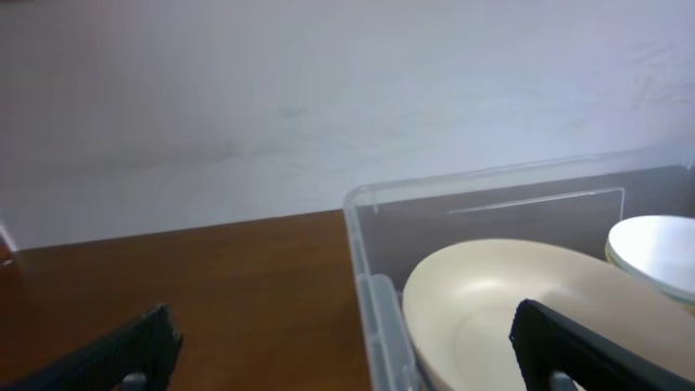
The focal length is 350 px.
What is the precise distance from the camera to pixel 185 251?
21.52 inches

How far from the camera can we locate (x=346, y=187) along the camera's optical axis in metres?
0.587

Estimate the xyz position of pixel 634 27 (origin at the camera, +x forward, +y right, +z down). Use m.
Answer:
(0.506, 0.414, -0.245)

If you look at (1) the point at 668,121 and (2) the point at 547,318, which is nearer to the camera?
(2) the point at 547,318

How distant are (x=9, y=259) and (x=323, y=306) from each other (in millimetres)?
578

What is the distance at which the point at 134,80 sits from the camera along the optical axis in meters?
0.507

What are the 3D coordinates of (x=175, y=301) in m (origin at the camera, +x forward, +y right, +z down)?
(0.437, -0.217, 0.131)

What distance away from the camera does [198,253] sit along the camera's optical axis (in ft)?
1.755

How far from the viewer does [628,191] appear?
364mm

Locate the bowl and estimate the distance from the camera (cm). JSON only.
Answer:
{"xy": [657, 244], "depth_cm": 35.9}

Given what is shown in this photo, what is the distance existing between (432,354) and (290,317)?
7.35 inches

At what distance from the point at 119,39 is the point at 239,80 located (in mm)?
169

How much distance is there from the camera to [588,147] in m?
0.579

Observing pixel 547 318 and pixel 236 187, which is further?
pixel 236 187

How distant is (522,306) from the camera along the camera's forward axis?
0.092 m

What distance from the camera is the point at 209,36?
487mm

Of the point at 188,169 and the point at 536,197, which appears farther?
the point at 188,169

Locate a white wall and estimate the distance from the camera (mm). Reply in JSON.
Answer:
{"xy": [326, 98], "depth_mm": 527}

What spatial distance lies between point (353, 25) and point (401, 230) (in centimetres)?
30.3

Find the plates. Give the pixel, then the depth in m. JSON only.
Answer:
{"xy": [489, 304], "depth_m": 0.327}
